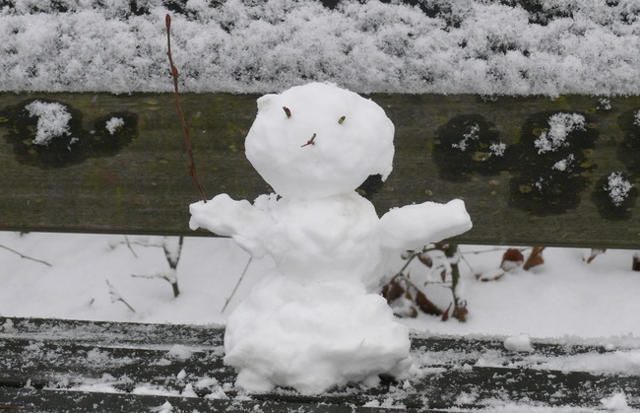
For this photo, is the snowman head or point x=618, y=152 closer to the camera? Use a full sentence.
In the depth comparison of the snowman head and point x=618, y=152, the closer one is the snowman head.
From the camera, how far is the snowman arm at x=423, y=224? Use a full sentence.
The distance from the camera to the snowman arm at x=423, y=224 comes out to 1.1 metres.
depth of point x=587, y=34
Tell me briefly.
Point x=587, y=34 is at a depth of 1.2 metres.
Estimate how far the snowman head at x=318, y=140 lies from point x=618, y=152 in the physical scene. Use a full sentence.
The vector from point x=618, y=152 to the snowman head at x=318, y=140 has a length of 0.4 metres.
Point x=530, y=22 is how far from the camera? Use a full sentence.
Relative to the camera, point x=530, y=22 sits at a depth of 1.2 metres.
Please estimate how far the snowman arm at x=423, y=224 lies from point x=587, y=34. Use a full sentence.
The real-world distance between the snowman arm at x=423, y=224 and point x=587, y=34 is approximately 0.3 metres.
